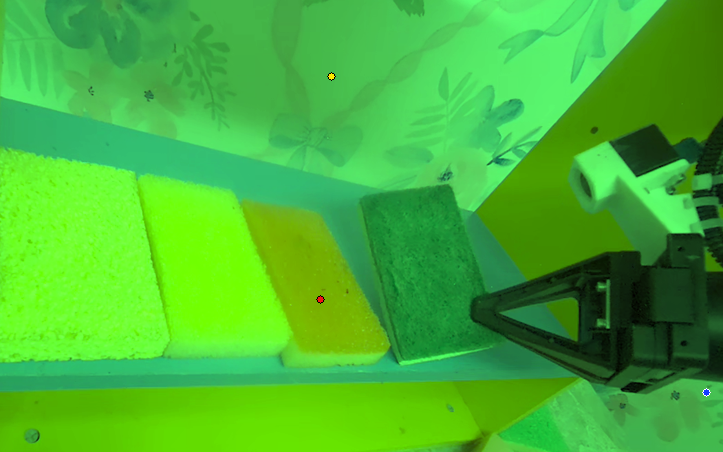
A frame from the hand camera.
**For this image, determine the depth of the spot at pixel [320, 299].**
Approximately 28.1 centimeters.

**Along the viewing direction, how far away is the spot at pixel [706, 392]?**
Approximately 76.2 centimeters.

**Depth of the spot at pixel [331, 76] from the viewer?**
Approximately 64.4 centimeters.

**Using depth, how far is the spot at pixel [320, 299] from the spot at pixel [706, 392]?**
Approximately 71.3 centimeters.

